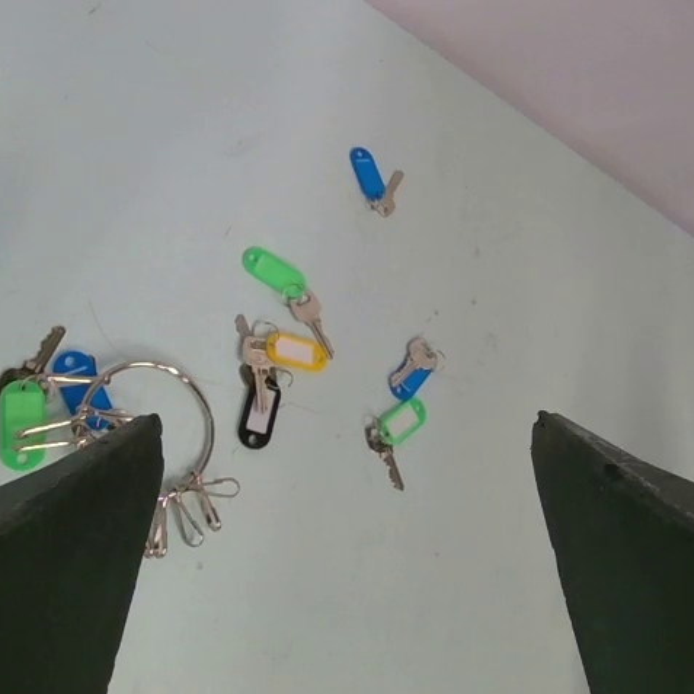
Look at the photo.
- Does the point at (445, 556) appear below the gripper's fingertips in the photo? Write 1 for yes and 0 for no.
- 1.
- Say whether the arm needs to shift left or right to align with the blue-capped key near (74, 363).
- Should be left.
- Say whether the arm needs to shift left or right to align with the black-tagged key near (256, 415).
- Should be left.
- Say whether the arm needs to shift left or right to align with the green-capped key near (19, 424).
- Should be left.
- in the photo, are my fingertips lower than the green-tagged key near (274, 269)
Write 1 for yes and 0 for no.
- 1.
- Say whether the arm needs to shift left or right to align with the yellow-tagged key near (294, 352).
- Should be left.
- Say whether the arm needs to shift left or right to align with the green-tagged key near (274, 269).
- Should be left.
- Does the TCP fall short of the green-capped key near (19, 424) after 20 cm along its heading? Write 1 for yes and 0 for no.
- 0
